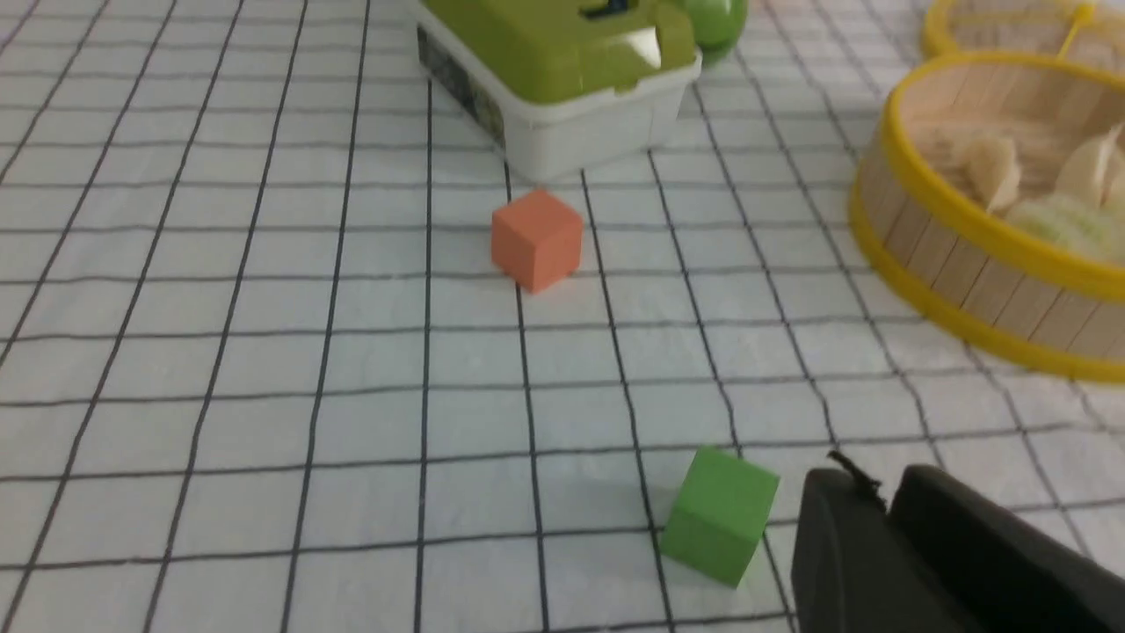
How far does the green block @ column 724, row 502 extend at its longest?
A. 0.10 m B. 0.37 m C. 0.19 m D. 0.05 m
D.
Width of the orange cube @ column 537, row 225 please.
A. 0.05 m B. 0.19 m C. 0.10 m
A.
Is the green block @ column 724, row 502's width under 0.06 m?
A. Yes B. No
A.
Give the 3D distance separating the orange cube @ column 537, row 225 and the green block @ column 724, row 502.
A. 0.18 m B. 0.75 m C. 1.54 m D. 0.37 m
A.
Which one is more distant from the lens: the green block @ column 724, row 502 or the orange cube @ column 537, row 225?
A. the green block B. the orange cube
B.
